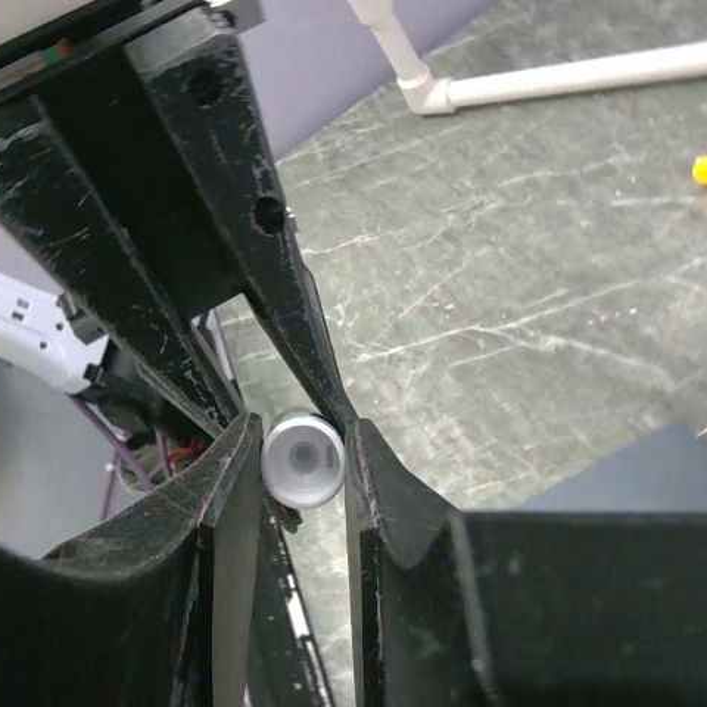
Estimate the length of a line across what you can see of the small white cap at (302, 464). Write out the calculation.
True size: about 2.1 cm
Edge pixels: (302, 416), (302, 508)
Size in pixels = 508 - 416 = 92 px
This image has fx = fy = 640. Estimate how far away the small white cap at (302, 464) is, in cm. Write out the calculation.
Depth = focal length * true size / size in pixels = 640 * 2.1 / 92 = 14.6 cm
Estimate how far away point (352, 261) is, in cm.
62.5
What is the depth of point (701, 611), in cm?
3.1
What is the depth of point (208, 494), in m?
0.096
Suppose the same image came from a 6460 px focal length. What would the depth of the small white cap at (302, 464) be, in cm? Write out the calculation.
Depth = focal length * true size / size in pixels = 6460 * 2.1 / 92 = 147.5 cm
